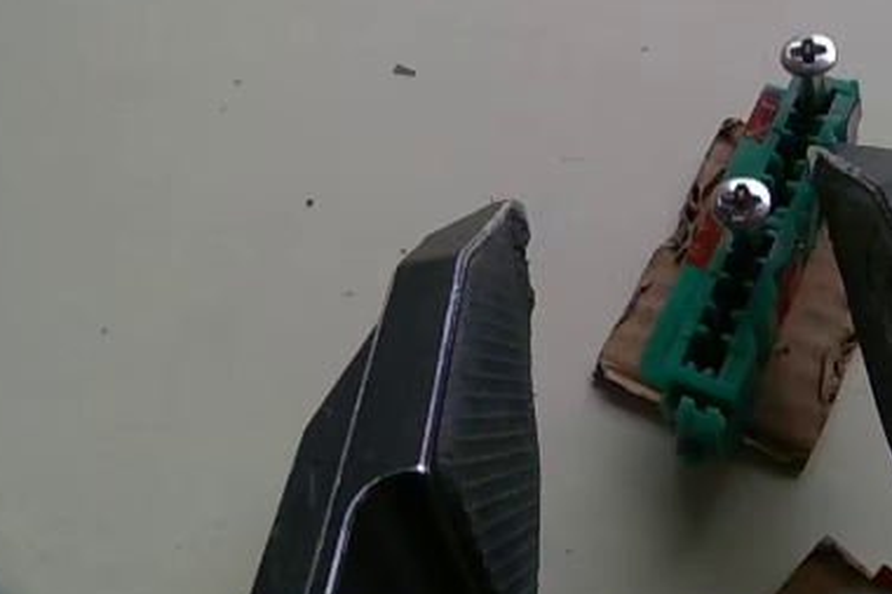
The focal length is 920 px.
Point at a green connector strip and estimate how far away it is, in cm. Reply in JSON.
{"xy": [714, 332], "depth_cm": 10.1}
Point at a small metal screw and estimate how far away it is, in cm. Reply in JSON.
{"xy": [740, 203], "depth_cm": 10.1}
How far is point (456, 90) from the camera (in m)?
0.127
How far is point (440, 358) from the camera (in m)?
0.069
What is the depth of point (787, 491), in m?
0.100
